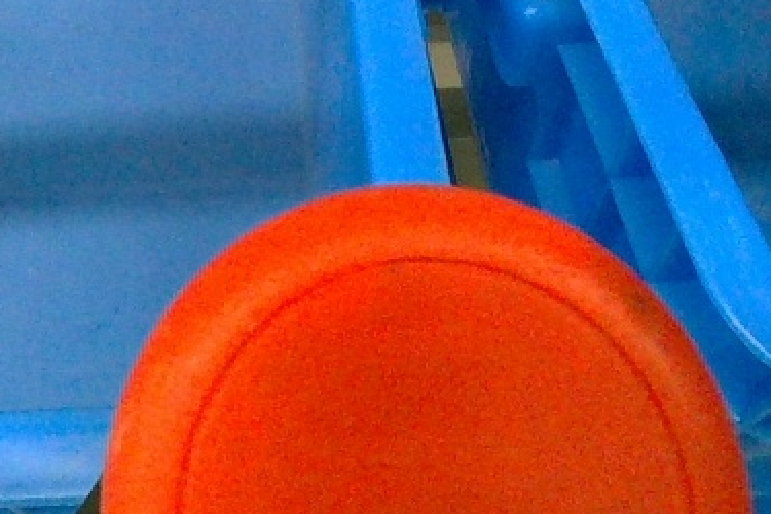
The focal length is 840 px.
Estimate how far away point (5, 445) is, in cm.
13.0
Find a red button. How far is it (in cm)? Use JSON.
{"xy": [426, 414], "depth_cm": 6.9}
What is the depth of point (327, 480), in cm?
6.8
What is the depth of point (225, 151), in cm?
36.6
